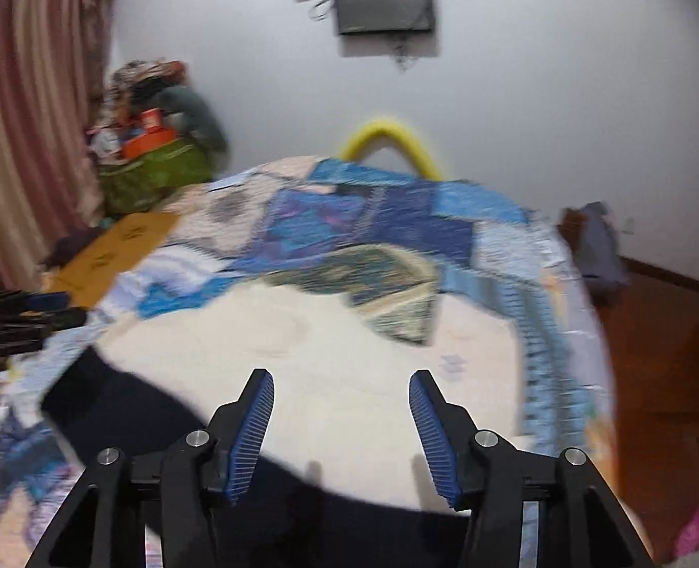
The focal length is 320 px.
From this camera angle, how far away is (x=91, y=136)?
1264 millimetres

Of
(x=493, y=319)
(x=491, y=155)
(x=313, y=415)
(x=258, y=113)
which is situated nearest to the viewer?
(x=313, y=415)

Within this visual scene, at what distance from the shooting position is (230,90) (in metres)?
1.344

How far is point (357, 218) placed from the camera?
1.960 feet

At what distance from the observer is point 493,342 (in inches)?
10.94

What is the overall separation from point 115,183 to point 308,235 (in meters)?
1.519

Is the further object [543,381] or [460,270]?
[460,270]

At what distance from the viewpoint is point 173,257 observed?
56.0cm

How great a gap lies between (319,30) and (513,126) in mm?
938

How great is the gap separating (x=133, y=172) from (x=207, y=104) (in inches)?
20.37

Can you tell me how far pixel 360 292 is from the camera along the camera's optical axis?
34.6cm

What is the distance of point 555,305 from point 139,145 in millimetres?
1679

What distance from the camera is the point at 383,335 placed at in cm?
27.7

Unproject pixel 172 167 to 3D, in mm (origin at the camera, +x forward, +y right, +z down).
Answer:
(1355, -895, -610)

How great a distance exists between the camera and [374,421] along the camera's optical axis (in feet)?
0.726

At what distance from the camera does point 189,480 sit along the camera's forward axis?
56mm

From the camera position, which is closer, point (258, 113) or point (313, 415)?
point (313, 415)

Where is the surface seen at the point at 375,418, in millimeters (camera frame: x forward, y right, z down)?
(223, 20, 101)

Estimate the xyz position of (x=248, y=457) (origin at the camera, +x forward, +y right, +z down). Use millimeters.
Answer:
(78, -29, 50)

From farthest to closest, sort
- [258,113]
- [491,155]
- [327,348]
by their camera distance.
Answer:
1. [258,113]
2. [491,155]
3. [327,348]

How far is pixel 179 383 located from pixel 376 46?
1.395 metres

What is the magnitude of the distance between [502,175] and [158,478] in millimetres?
1509
